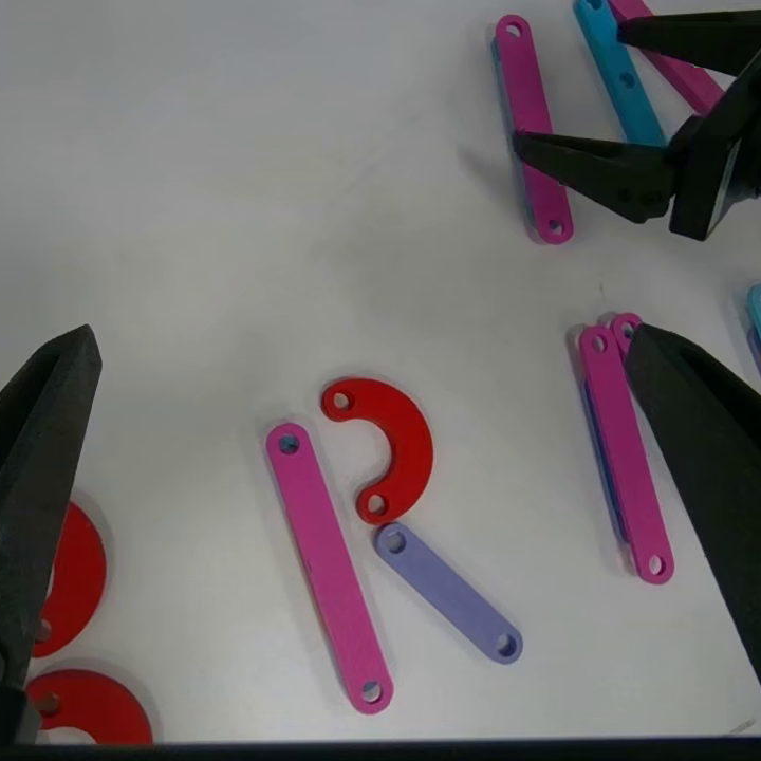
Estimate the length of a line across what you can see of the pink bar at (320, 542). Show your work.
Actual span ≈ 13.1 cm
Endpoints: (282, 425), (376, 712)
Span in pixels = sqrt((376 - 282)^2 + (712 - 425)^2) = 302 px
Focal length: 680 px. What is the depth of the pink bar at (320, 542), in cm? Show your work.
Distance = focal length * actual span / span in pixels = 680 * 13.1 / 302 = 29.5 cm
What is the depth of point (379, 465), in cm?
32.3
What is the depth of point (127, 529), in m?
0.296
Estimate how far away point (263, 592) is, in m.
0.302
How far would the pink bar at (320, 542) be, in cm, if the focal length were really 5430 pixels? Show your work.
Distance = focal length * actual span / span in pixels = 5430 * 13.1 / 302 = 235.5 cm
